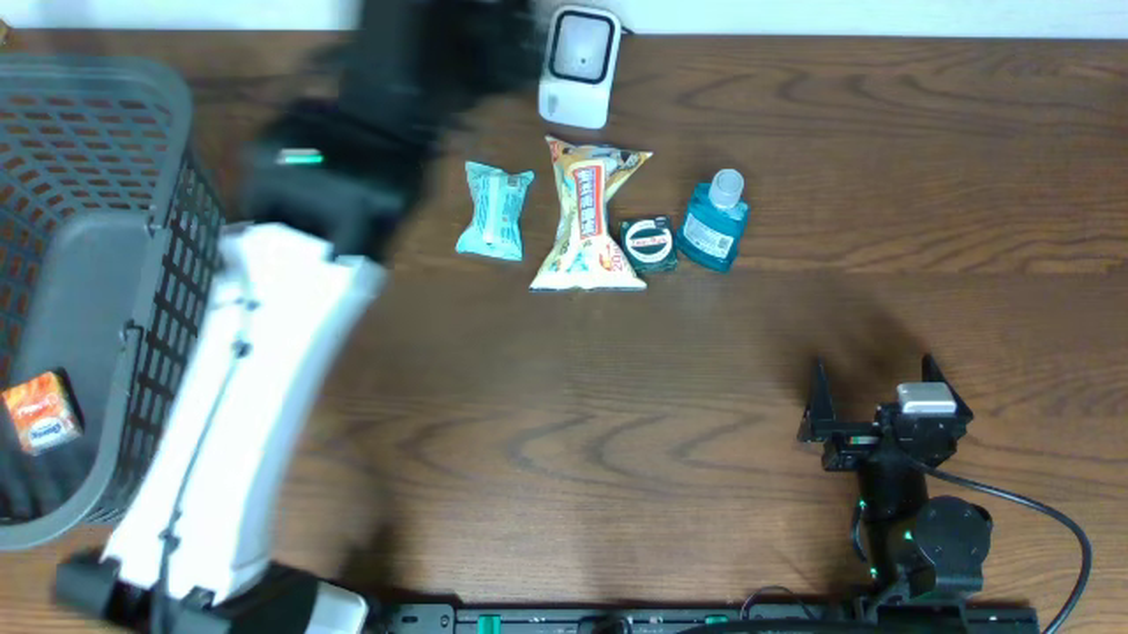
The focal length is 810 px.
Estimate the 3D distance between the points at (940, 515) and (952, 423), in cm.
13.8
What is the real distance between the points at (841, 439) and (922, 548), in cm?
12.6
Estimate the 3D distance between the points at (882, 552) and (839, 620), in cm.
8.4
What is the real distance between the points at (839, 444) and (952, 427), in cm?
10.9
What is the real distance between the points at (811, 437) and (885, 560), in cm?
11.9
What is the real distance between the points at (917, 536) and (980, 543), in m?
0.046
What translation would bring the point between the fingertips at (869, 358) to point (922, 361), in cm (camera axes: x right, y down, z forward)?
4.8, 0.3, -0.5
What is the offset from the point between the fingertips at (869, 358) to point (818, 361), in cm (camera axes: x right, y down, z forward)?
-5.1, 0.3, -0.8
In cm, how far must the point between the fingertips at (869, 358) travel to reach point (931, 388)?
6.2
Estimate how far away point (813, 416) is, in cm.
70.8
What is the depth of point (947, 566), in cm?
58.4
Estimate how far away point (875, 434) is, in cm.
69.6
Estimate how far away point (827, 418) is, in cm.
70.6
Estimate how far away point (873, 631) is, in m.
0.643
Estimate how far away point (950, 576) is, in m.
0.581
